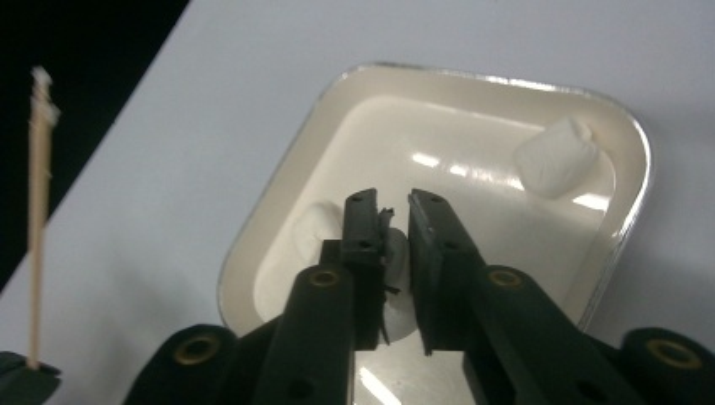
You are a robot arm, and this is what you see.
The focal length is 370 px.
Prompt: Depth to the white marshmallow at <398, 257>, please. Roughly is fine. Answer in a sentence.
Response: The distance between the lens and the white marshmallow at <398, 257> is 99mm.

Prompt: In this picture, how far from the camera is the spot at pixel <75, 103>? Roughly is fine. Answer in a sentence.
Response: The distance from the camera to the spot at pixel <75, 103> is 512mm.

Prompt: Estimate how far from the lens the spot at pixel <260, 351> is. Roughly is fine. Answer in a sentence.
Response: From the lens, the spot at pixel <260, 351> is about 62mm away.

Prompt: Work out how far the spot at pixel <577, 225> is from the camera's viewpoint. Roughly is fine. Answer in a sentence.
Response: Along the camera's viewing axis, the spot at pixel <577, 225> is 128mm out.

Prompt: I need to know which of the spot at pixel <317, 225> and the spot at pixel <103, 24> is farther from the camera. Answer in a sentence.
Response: Of the two, the spot at pixel <317, 225> and the spot at pixel <103, 24>, the farther is the spot at pixel <103, 24>.

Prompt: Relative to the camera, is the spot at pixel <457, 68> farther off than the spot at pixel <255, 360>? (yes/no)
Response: yes

